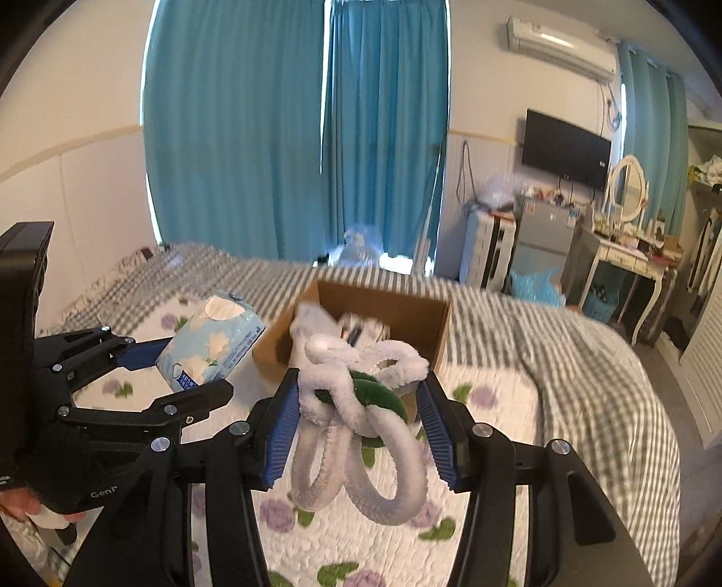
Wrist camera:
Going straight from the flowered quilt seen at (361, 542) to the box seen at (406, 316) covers 32.7 cm.
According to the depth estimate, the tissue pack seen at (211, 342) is 14.8 cm from the camera.
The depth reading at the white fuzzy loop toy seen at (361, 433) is 9.7 cm.
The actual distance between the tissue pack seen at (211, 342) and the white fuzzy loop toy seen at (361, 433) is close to 10.5 cm.
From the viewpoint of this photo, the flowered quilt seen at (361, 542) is 21.9 cm away.
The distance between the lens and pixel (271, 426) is 7.8 cm.
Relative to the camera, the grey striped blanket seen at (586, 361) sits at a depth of 38.6 cm.
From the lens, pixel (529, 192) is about 144.1 cm away.
